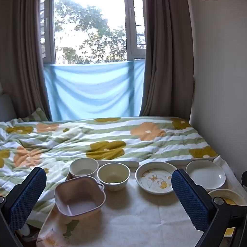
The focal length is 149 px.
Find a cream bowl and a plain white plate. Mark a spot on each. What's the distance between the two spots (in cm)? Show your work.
Cream bowl: pixel (113, 176), depth ≈ 52.5 cm
Plain white plate: pixel (205, 175), depth ≈ 49.5 cm
Offset in the image plane ≈ 38.0 cm
Depth offset = 52.5 - 49.5 = 3.0 cm
Straight-line distance = sqrt(offset in the image plane^2 + depth offset^2) = sqrt(38.0^2 + 3.0^2) = 38.1 cm
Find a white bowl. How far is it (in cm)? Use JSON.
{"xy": [83, 168], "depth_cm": 56.7}
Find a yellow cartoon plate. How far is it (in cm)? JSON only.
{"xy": [227, 197], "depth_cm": 34.7}
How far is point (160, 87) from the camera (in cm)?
144.0
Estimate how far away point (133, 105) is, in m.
1.718
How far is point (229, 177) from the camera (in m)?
0.407
